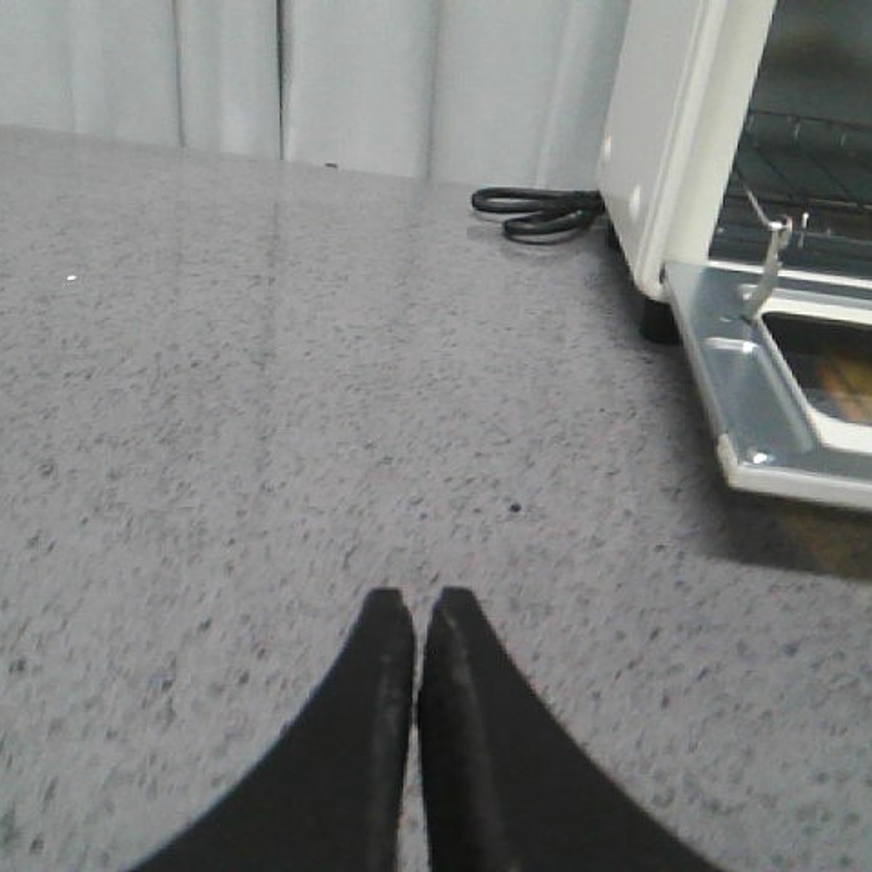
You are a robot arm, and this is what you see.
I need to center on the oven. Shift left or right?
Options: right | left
right
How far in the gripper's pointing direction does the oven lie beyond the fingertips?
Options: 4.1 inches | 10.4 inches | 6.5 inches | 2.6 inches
10.4 inches
